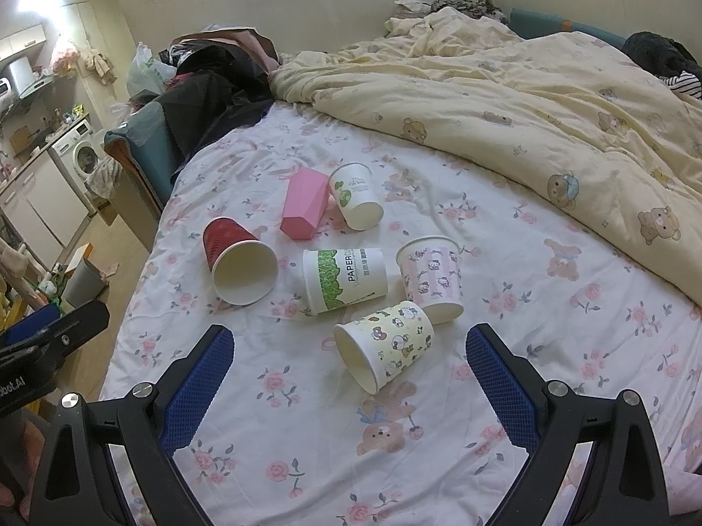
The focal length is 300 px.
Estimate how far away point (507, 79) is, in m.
0.598
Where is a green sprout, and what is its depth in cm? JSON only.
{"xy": [354, 196], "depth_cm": 39.4}
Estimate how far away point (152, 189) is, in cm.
55.8
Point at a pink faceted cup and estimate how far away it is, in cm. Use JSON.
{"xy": [304, 208], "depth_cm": 40.3}
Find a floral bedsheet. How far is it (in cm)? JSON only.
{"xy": [313, 445], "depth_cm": 22.5}
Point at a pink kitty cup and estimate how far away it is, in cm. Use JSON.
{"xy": [432, 278], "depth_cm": 27.1}
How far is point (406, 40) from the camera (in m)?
1.022
